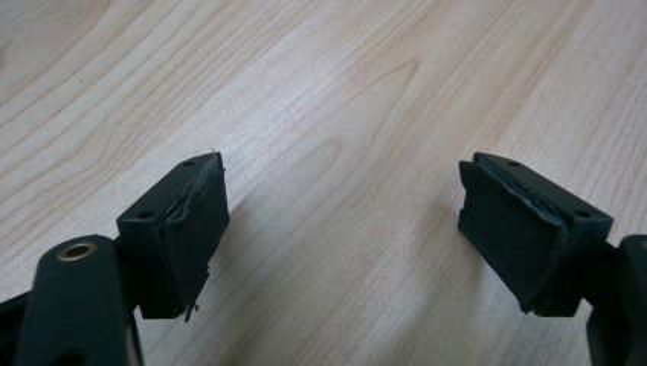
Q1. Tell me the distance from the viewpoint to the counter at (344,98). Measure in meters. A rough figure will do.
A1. Maybe 0.12 meters.

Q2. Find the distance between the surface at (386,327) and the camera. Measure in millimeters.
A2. 90 millimeters.

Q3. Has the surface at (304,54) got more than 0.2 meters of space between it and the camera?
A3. Nope.

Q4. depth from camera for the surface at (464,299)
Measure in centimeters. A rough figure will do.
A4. That's 9 centimeters.

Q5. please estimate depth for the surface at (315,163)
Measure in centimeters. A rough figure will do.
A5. That's 11 centimeters.

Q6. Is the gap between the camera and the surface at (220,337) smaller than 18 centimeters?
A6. Yep.

